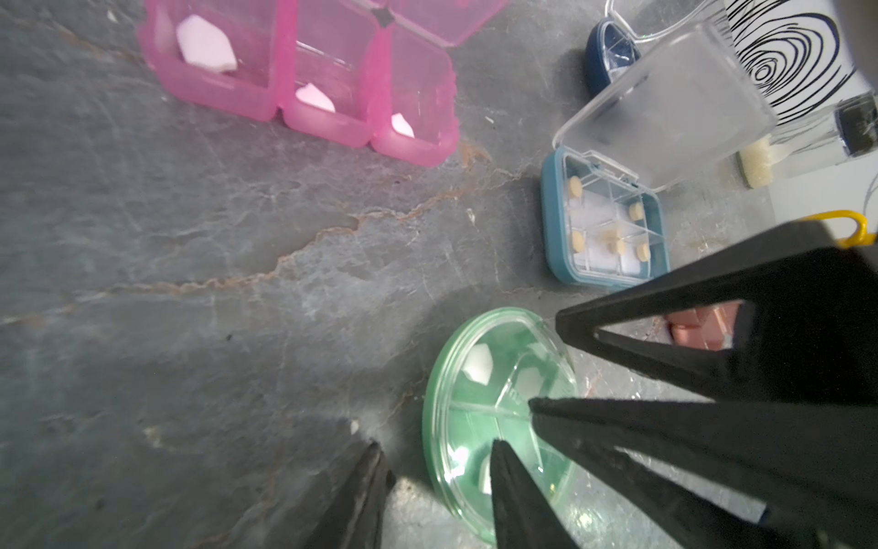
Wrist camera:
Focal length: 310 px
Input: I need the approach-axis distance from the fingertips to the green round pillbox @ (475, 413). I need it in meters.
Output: 0.021 m
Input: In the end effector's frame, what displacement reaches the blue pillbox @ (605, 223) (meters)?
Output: right: 0.106 m, then up: 0.030 m, then forward: 0.122 m
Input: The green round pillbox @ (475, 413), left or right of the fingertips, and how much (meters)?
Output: right: 0.015 m
